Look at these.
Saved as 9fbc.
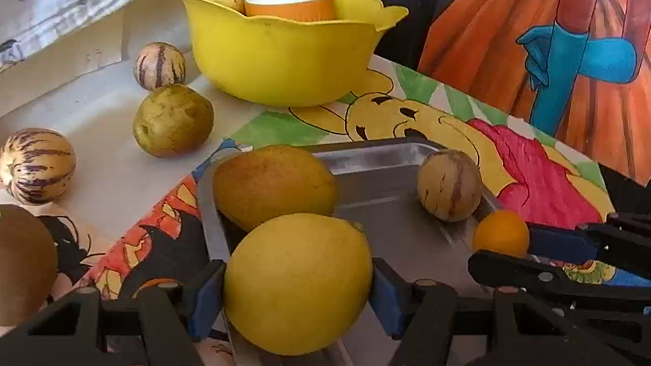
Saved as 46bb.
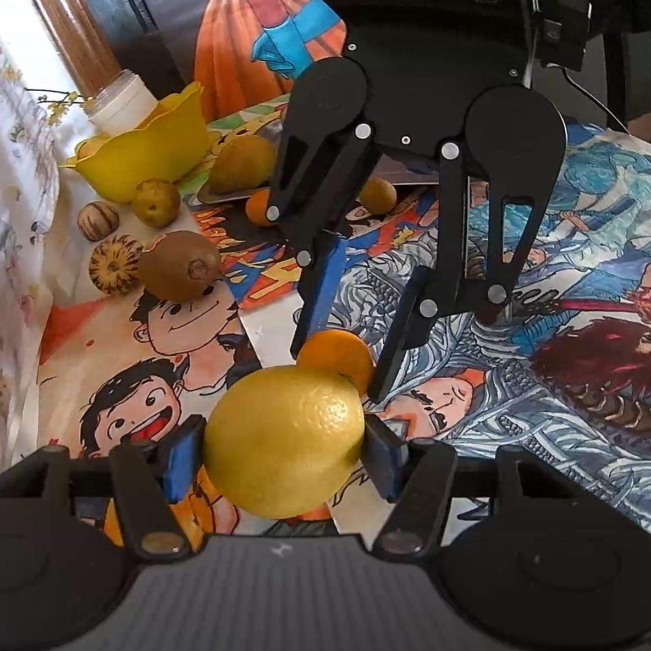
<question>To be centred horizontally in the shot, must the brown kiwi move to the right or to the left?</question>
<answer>right</answer>
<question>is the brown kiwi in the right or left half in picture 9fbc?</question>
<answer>left</answer>
